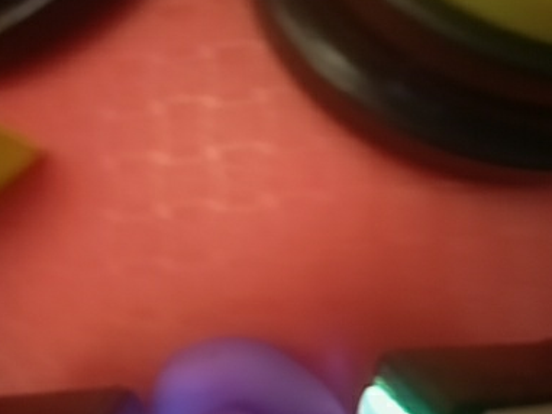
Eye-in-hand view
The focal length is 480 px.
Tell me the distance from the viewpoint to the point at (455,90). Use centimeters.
about 6.3 centimeters
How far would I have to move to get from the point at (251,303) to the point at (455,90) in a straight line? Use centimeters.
about 4.1 centimeters
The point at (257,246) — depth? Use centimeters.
about 7.3 centimeters
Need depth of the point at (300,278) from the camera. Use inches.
about 2.8 inches
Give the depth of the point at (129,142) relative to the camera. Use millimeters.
about 76 millimeters
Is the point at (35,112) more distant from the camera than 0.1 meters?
no
